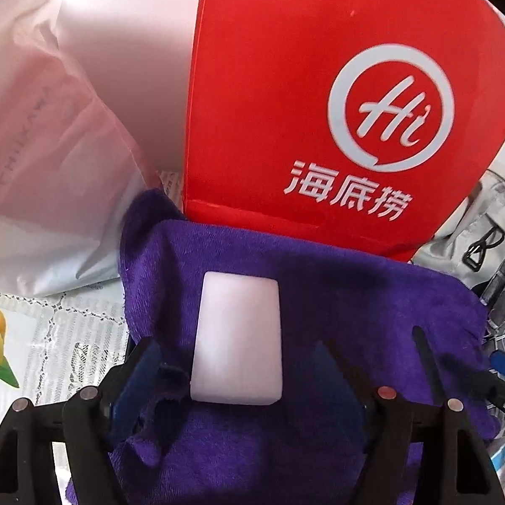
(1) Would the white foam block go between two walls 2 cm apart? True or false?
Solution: false
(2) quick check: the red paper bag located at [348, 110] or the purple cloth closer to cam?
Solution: the red paper bag
